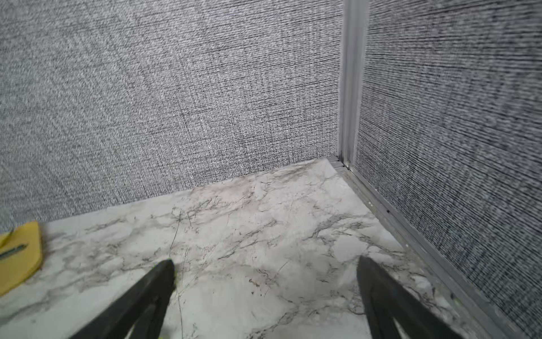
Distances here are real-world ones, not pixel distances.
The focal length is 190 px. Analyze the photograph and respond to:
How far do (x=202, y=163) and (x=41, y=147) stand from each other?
14.77 inches

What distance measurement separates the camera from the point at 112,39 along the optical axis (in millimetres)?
385

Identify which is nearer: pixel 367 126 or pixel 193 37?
pixel 193 37

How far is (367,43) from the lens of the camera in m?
0.394

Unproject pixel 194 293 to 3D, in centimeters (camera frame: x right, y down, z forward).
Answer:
(-10.7, 18.4, 29.0)

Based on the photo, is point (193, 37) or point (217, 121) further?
point (217, 121)

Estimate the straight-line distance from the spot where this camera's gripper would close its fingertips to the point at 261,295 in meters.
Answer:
0.216

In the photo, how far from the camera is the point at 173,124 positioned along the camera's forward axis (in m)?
0.475

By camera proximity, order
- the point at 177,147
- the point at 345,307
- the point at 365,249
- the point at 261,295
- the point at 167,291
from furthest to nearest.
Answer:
the point at 177,147 > the point at 365,249 > the point at 261,295 > the point at 345,307 > the point at 167,291

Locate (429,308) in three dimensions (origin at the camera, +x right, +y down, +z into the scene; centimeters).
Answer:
(20.0, 16.3, 22.9)

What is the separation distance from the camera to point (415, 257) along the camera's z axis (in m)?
0.279

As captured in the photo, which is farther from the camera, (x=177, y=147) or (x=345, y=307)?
(x=177, y=147)

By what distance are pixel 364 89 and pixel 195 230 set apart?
47.2cm

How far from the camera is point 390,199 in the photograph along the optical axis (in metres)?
0.414

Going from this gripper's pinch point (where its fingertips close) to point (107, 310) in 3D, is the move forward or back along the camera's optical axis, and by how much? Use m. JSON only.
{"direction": "back", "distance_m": 0.030}

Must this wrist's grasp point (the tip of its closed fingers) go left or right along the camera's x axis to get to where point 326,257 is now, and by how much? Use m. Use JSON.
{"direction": "right", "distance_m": 0.098}

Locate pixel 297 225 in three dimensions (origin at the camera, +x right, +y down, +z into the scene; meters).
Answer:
(0.064, 0.109, 0.360)

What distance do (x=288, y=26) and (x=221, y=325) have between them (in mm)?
512

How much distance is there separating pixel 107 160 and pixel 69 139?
0.086 m

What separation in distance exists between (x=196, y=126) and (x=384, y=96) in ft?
1.410

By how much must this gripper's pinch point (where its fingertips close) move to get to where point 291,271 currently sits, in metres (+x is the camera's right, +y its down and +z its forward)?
(0.041, 0.103, 0.198)

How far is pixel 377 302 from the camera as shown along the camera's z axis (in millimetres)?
84

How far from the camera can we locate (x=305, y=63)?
448mm

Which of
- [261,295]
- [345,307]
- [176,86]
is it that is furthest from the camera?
[176,86]

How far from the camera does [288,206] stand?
0.405 metres

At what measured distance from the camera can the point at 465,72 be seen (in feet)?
0.797

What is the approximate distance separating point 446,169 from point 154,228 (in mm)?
554
